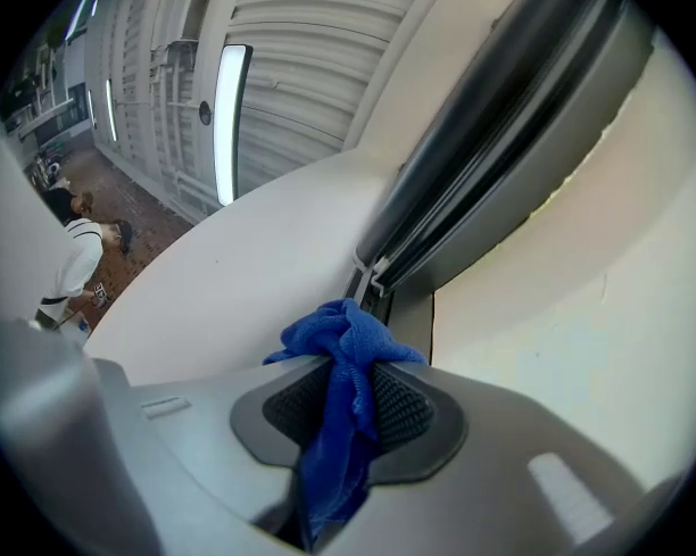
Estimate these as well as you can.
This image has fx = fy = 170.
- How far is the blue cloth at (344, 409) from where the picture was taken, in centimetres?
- Approx. 9.6 cm
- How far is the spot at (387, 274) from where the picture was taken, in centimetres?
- Approx. 16.1 cm
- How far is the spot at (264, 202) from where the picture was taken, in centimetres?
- Approx. 32.2 cm
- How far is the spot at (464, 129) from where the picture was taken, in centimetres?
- Approx. 8.4 cm
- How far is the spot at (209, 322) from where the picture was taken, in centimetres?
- Approx. 17.8 cm
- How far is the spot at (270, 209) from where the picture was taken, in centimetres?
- Approx. 31.8 cm
